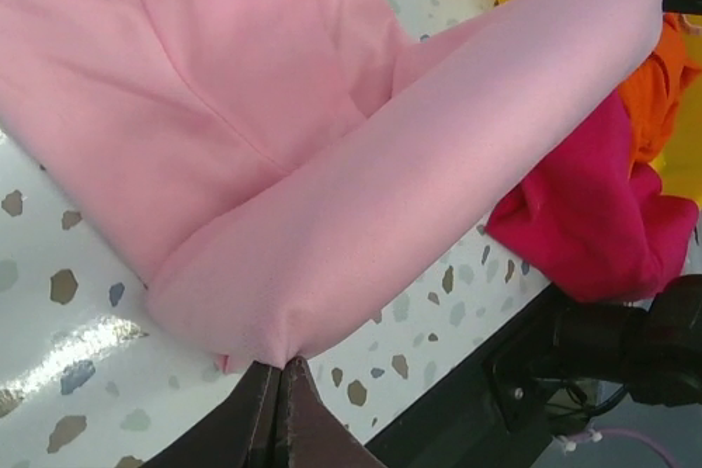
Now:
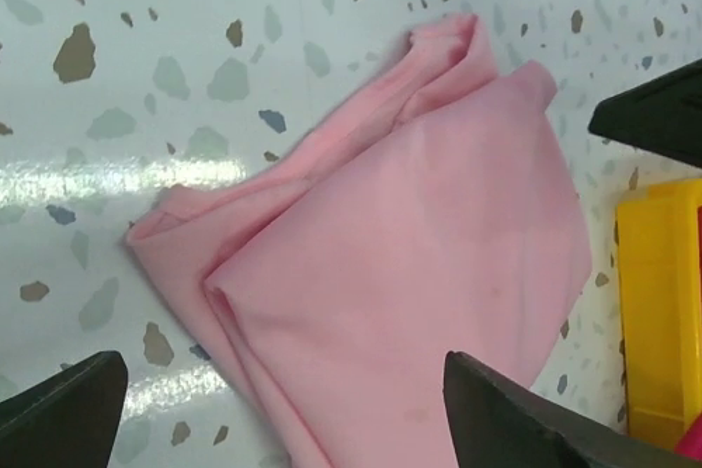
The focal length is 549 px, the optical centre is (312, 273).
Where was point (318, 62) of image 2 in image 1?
out of view
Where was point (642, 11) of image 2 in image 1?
out of view
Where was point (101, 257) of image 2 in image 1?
out of view
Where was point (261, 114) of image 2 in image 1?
out of view
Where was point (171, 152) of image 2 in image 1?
out of view
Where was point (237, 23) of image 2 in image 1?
out of view
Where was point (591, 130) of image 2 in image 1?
out of view
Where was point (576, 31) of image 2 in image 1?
out of view
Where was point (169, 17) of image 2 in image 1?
out of view
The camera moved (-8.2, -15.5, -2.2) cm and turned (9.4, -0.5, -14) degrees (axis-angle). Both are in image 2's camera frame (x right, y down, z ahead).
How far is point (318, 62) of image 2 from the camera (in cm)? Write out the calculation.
Match in image 1: out of view, so can't triangulate
Estimated depth ≈ 27.9 cm
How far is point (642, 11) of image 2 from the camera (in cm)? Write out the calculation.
Match in image 1: out of view, so can't triangulate
Estimated depth ≈ 46.0 cm
